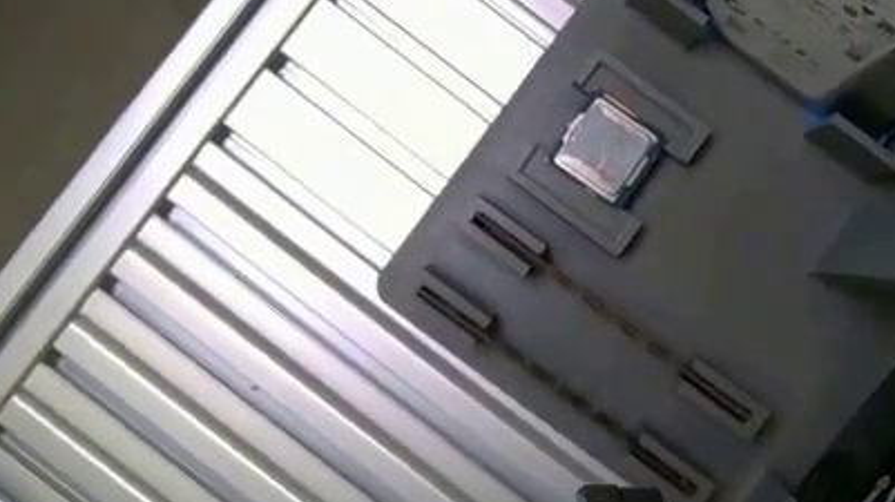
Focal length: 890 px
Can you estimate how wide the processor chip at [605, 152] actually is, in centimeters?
~3.6 centimeters
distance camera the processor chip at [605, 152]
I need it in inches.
~14.0 inches
